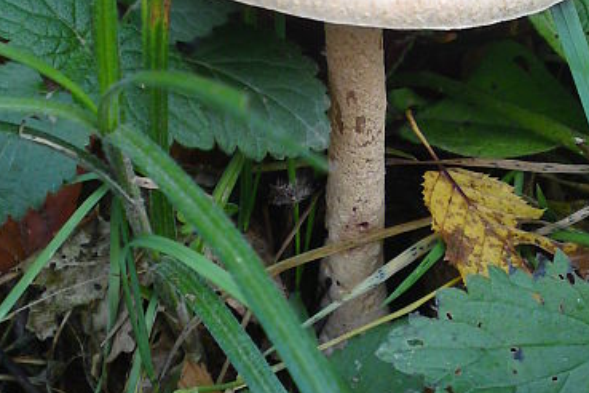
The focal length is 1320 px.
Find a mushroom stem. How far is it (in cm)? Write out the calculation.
Position in the image: (355, 170)
Endpoints: (351, 326), (358, 26)
Size in the image = √((358 - 351)² + (326 - 26)²) = 300 px
Actual size ≈ 6.6 cm
Distance from the camera = focal length × actual size / size in the image = 1320 × 6.6 / 300 = 29.0 cm
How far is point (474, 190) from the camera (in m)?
0.29
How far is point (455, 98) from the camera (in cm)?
32.1
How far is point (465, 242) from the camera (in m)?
0.29
